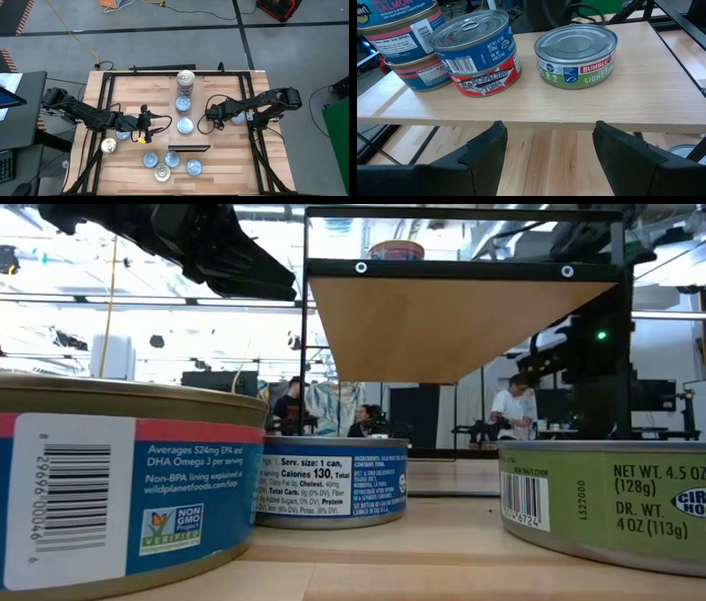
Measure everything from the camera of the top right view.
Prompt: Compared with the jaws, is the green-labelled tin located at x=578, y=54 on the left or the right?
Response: The green-labelled tin located at x=578, y=54? right.

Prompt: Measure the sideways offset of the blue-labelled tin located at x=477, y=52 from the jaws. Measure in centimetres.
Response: Roughly 6.0 cm to the left.

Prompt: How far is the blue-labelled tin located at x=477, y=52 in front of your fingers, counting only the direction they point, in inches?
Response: 2.7 in more.

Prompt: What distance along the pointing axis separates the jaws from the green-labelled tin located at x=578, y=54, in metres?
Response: Still 0.072 m.

